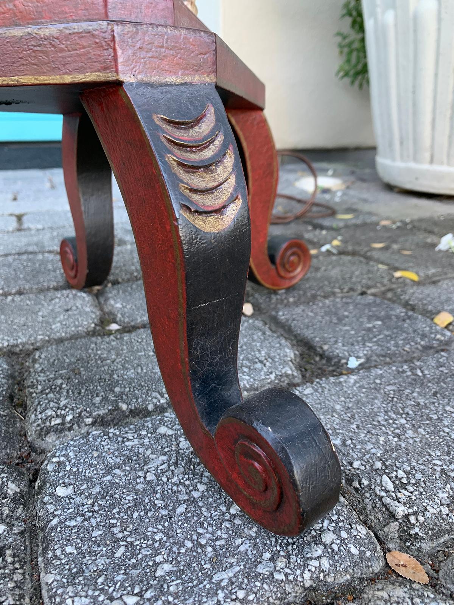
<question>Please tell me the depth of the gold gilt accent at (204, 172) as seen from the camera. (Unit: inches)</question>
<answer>About 14.1 in</answer>
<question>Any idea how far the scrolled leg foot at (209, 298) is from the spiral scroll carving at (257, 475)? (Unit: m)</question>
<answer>About 0.094 m</answer>
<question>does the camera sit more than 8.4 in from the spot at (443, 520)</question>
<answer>Yes</answer>
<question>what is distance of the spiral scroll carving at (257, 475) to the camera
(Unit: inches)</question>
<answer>About 13.7 in</answer>
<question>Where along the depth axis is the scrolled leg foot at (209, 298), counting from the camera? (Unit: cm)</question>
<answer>About 36.7 cm</answer>
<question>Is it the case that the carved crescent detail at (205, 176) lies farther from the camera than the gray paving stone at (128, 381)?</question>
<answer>No</answer>
